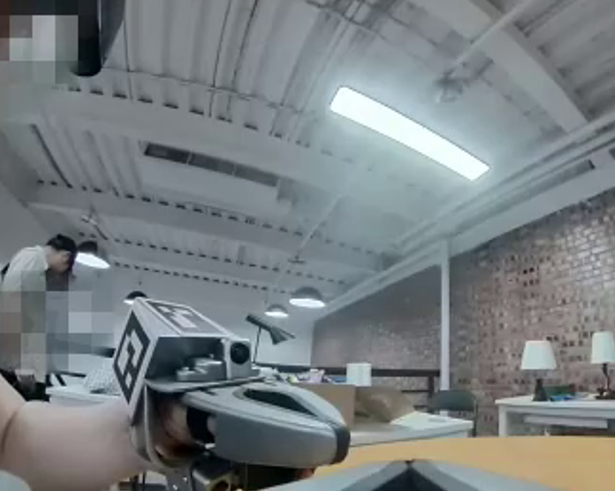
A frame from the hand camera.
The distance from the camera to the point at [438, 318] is 300 cm.
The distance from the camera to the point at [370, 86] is 212 cm.
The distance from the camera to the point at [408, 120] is 164 cm.
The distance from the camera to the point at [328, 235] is 433 cm.
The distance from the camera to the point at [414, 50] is 176 cm.
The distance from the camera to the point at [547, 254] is 188 cm.
